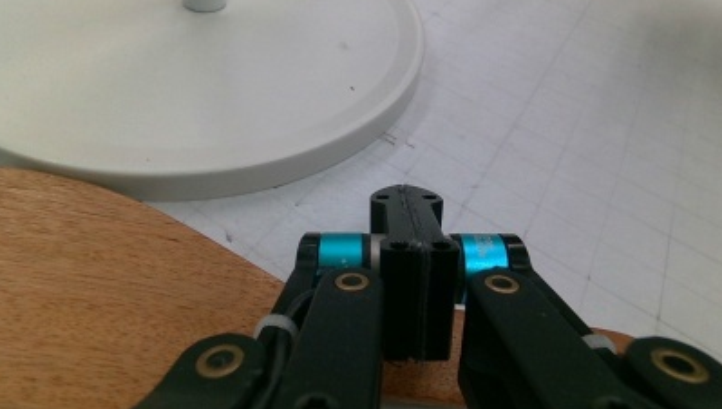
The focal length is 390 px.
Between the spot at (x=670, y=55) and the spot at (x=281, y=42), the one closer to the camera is the spot at (x=281, y=42).
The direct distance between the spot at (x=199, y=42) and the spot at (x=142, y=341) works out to 12.4 centimeters.
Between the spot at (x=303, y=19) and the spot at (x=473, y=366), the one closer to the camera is the spot at (x=473, y=366).
